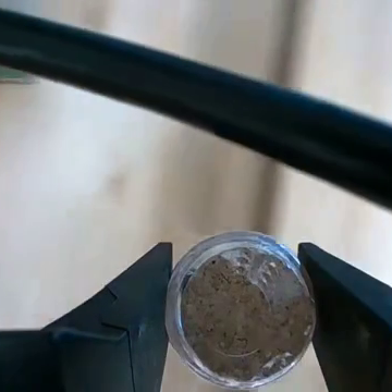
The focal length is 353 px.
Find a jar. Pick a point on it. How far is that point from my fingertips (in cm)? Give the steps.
Where the fingertips would meet: at (238, 257), depth ≈ 10.9 cm
Jar: at (241, 310), depth ≈ 8.3 cm
Forward = object depth − fingertip depth = 8.3 − 10.9 = -2.6 cm
Right of the fingertips ≈ -0.2 cm
Down from the fingertips ≈ 0.8 cm
Total distance = √(forward² + right² + down²) = √((-2.6)² + (-0.2)² + 0.8²) = 2.7 cm
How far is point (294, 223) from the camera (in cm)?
21.1
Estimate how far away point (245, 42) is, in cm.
25.9
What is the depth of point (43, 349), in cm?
3.4
